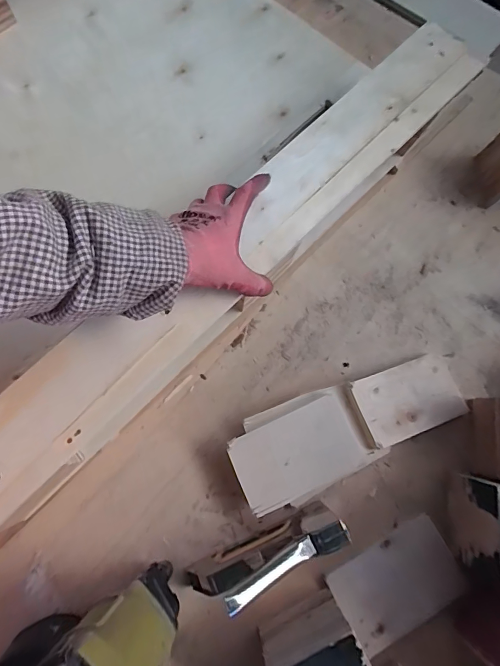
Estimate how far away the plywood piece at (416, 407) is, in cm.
48.3
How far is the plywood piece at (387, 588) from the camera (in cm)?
43.7
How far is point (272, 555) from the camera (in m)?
0.395
